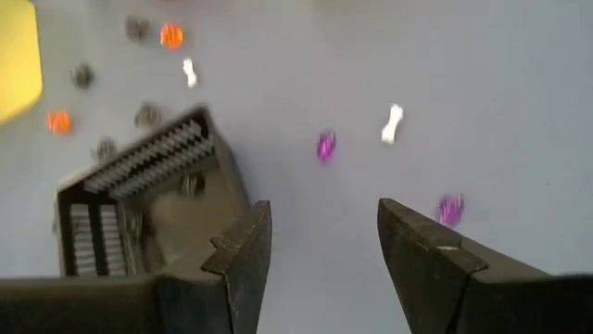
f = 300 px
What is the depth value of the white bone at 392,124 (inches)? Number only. 9.0
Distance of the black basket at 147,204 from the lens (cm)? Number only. 28.3
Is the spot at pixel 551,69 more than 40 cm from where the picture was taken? no
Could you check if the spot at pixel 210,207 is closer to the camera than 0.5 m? yes
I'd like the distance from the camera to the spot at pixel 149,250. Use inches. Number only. 10.6
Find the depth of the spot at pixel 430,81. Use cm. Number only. 23.1
